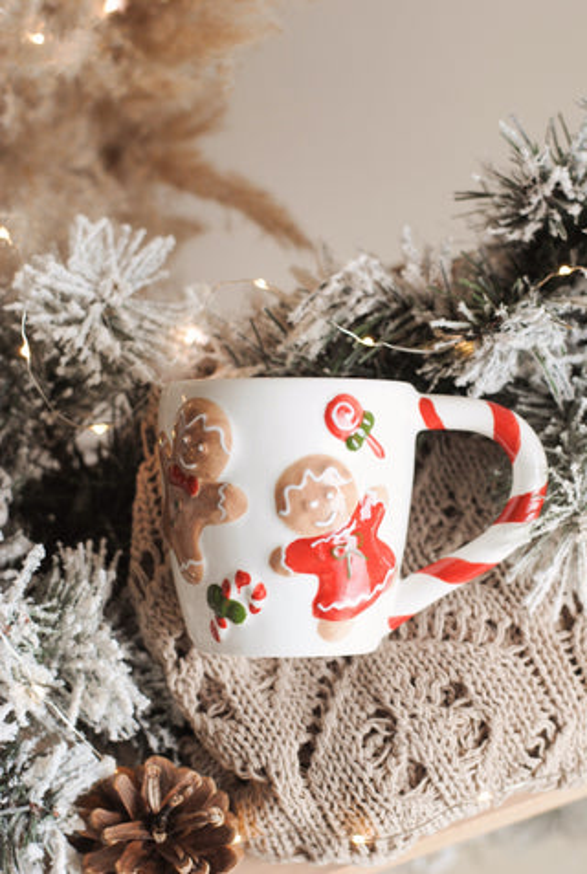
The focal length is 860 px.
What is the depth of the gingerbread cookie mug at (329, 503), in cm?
43.1
